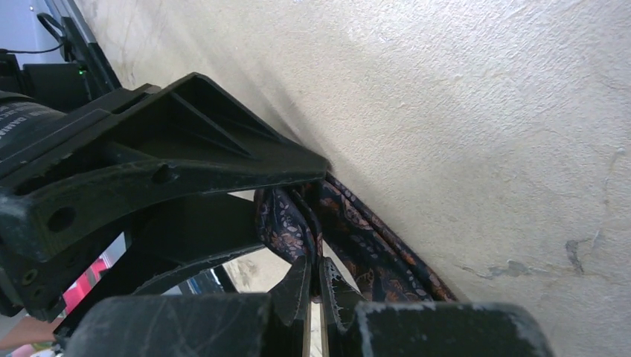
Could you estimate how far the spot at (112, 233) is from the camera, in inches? roughly 5.7 in
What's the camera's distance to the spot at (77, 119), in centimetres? roughly 12.1 cm
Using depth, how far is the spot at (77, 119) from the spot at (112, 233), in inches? roughly 2.1 in
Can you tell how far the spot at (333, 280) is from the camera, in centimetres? roughly 10.7 cm
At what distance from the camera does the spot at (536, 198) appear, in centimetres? roughly 10.9 cm
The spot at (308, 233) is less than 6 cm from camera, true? no
